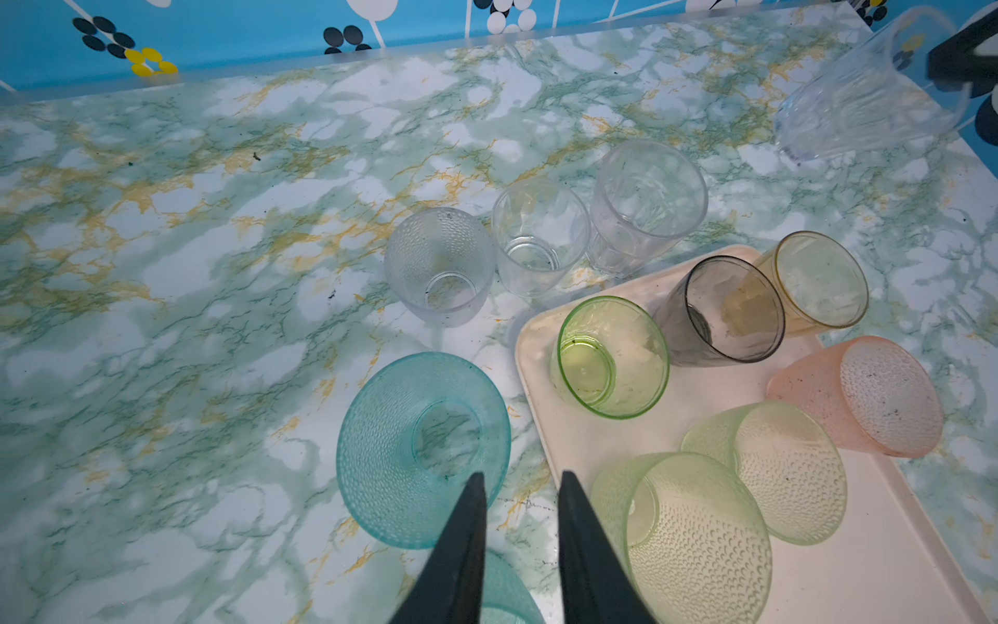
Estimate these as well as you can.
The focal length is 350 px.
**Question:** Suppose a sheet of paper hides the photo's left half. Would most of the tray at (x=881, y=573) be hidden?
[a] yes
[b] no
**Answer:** b

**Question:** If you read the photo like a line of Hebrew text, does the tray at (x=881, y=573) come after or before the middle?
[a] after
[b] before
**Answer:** b

